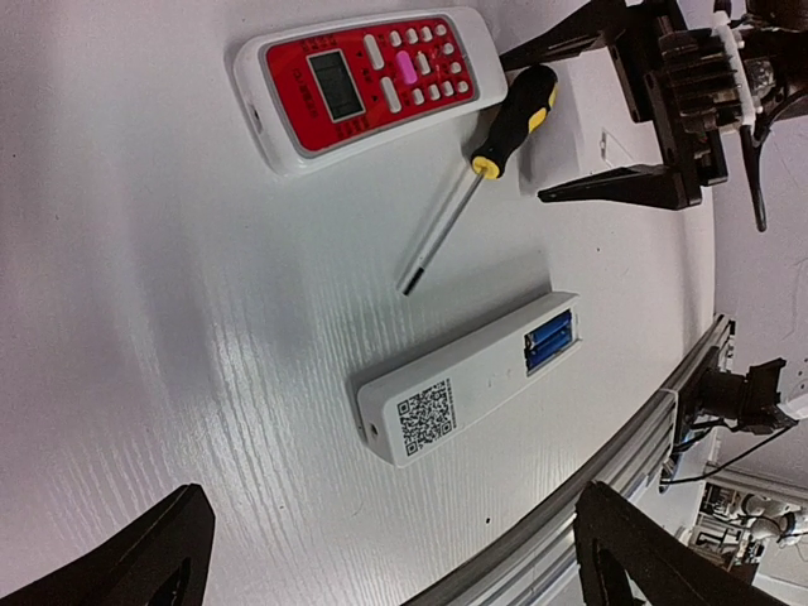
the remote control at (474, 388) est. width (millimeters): 40
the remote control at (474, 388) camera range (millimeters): 190
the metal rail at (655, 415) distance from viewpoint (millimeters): 391
